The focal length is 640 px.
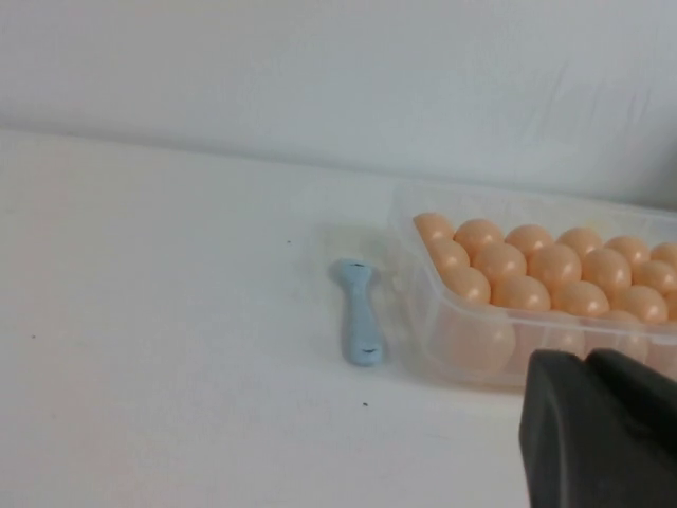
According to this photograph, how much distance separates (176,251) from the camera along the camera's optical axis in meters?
0.548

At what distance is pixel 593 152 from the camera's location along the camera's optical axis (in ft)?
2.816

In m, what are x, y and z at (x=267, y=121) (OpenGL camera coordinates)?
(-0.089, 0.169, -0.783)

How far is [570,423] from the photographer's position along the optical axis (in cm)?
8.6

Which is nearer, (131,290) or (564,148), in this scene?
(131,290)

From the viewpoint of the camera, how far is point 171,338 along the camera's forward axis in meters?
0.432

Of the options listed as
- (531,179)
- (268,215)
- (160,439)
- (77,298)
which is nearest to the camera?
(160,439)

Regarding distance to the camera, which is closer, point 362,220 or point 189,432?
point 189,432

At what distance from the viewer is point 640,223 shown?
0.610 m

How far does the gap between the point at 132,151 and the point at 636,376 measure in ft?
2.424

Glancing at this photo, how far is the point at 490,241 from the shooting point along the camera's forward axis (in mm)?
539

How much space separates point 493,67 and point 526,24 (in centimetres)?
5.8

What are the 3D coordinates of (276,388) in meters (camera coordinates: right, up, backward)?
(-0.040, -0.080, -0.401)

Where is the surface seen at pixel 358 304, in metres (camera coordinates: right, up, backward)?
(0.014, -0.034, -0.502)

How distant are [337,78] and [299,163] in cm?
11.7

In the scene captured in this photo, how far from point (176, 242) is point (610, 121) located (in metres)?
0.588

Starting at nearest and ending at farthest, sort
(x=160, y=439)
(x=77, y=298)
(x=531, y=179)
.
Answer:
(x=160, y=439) → (x=77, y=298) → (x=531, y=179)

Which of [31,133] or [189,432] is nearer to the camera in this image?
[189,432]

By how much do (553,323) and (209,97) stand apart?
517 mm

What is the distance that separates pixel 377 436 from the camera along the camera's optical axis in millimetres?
375

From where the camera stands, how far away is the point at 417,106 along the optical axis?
2.608 ft

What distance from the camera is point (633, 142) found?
0.858 meters

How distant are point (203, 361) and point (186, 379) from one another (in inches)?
0.86
